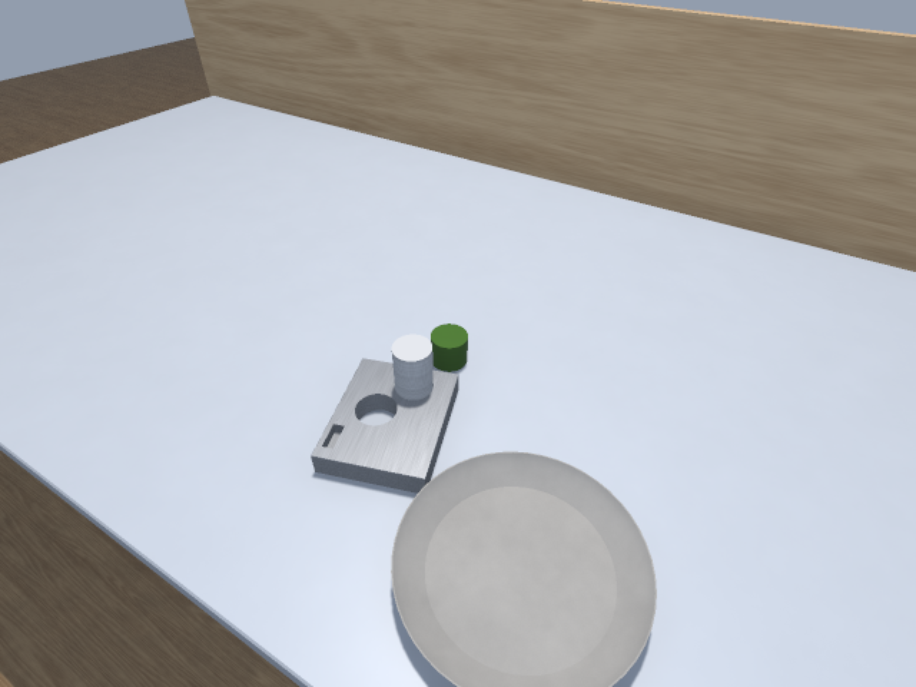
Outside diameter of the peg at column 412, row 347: 44 mm
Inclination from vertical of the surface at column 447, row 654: 55 degrees
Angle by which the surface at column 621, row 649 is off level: 36 degrees
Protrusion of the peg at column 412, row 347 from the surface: 59 mm
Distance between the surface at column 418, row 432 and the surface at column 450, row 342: 134 mm
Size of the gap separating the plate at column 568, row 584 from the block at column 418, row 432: 5 mm
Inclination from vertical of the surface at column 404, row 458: 90 degrees
